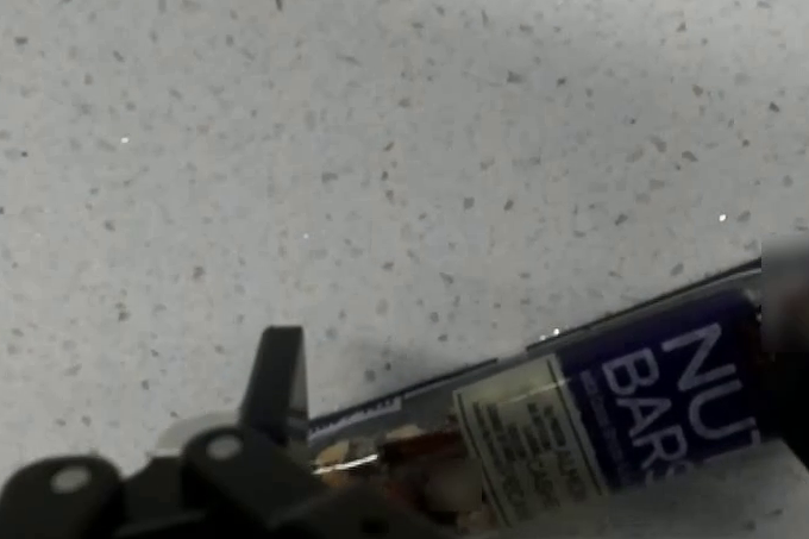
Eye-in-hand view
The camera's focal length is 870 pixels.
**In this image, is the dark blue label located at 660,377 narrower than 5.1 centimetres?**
Yes.

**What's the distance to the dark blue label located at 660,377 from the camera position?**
174 millimetres, roughly.

